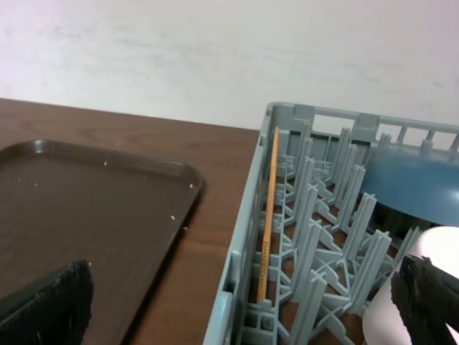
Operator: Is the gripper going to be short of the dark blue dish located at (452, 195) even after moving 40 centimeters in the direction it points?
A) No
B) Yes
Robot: A
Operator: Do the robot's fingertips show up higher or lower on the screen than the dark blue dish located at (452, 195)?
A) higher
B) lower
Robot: B
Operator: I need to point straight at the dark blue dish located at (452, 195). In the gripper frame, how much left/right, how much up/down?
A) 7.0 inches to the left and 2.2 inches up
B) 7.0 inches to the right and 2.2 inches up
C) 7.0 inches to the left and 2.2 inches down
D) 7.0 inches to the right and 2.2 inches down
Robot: D
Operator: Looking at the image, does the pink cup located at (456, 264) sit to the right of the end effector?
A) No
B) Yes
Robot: B
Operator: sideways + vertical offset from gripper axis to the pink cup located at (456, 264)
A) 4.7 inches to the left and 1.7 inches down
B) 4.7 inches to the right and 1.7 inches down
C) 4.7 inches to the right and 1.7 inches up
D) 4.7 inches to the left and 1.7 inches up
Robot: B
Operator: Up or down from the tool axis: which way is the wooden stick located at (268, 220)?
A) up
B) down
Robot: B
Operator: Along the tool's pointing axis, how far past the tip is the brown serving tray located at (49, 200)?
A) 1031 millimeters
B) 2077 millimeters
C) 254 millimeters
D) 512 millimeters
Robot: C
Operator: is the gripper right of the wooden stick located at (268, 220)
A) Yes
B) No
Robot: B
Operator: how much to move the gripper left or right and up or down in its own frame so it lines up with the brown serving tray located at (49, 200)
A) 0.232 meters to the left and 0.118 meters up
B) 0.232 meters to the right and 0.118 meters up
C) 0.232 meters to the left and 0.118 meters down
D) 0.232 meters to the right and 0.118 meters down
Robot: C
